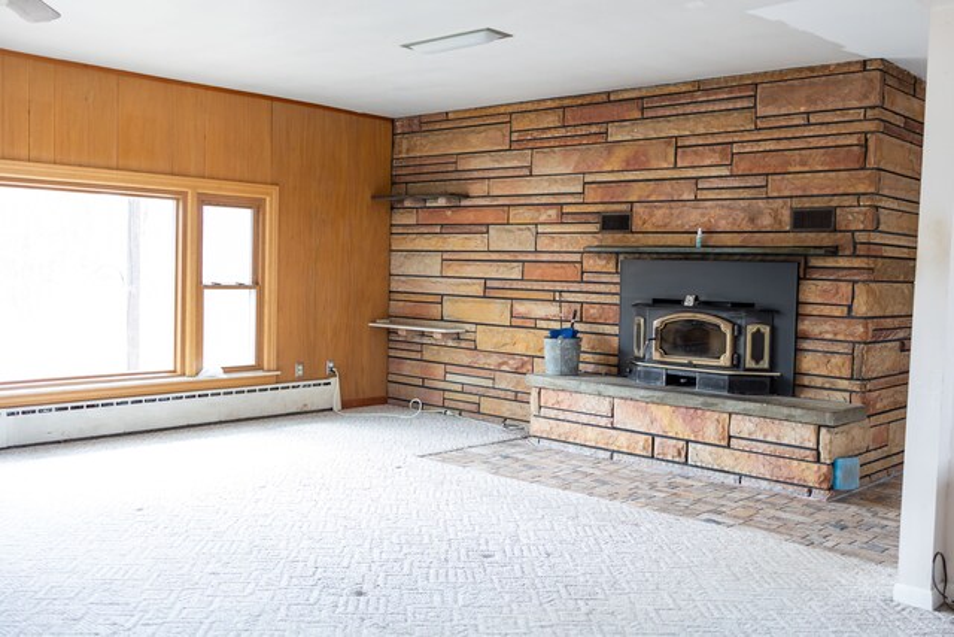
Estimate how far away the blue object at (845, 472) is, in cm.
519.3
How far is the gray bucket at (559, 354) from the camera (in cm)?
646.5
